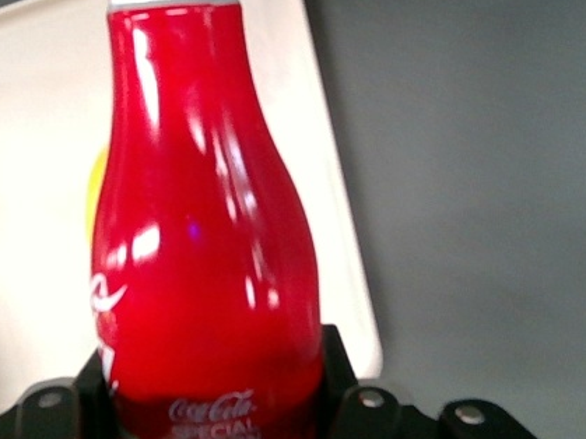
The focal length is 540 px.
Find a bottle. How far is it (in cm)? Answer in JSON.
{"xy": [207, 311], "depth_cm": 10.2}
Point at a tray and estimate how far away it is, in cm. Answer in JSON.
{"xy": [2, 92], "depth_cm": 33.5}
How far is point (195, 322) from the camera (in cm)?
10.2
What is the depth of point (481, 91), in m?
0.263
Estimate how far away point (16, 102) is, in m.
0.333
